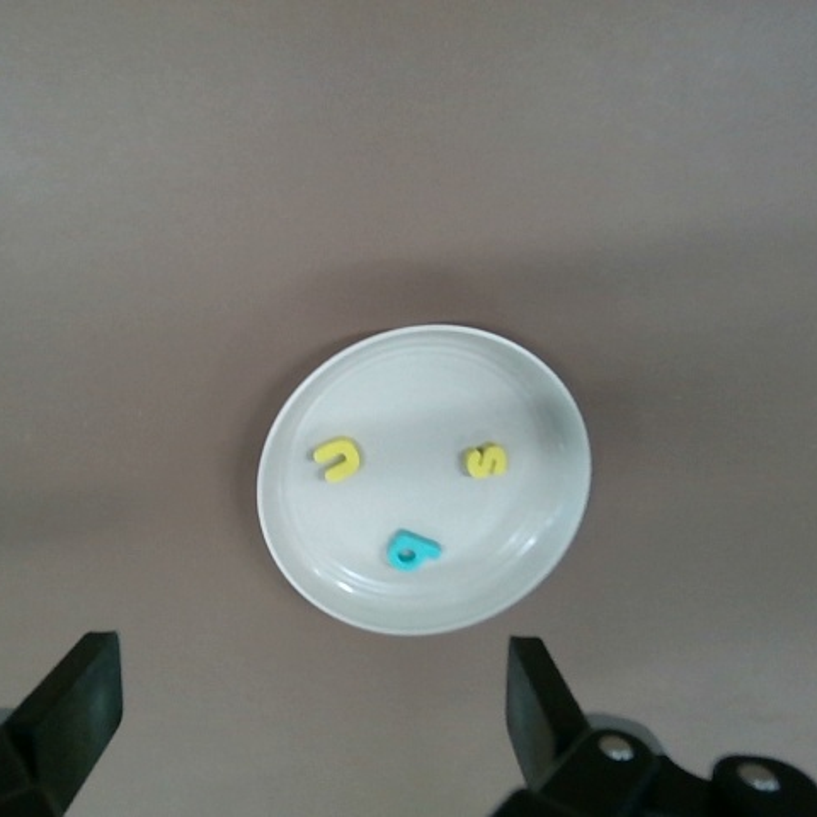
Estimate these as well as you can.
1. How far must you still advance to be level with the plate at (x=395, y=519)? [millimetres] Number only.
248
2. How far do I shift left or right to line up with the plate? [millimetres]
right: 33
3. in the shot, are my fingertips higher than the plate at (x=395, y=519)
no
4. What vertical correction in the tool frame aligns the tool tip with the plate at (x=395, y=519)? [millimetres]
down: 38
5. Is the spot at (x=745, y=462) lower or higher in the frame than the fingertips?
higher
